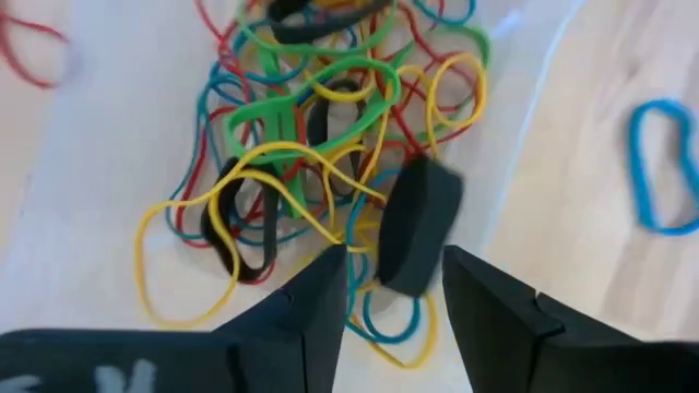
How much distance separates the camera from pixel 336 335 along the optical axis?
8.6cm

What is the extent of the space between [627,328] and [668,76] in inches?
5.31

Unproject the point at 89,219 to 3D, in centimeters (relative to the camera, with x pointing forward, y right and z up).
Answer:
(17.3, -13.0, -1.0)

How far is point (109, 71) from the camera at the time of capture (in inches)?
6.62

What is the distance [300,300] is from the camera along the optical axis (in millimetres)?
69

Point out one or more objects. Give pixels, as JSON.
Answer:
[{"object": "wide black rubber band", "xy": [418, 223]}]

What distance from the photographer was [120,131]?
17.0 cm

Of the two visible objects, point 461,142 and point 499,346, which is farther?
point 461,142

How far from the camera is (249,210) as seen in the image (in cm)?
17.4

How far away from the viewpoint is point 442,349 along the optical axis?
18.6cm

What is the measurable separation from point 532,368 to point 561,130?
6.23 inches

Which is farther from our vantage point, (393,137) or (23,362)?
(393,137)

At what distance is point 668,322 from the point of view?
192 millimetres

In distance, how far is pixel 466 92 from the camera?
16.7 cm

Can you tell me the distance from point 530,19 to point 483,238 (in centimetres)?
11.3

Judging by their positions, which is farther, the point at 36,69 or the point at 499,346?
the point at 36,69

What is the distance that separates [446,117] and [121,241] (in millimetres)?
170

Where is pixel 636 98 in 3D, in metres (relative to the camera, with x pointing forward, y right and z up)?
(0.182, 0.148, 0.053)
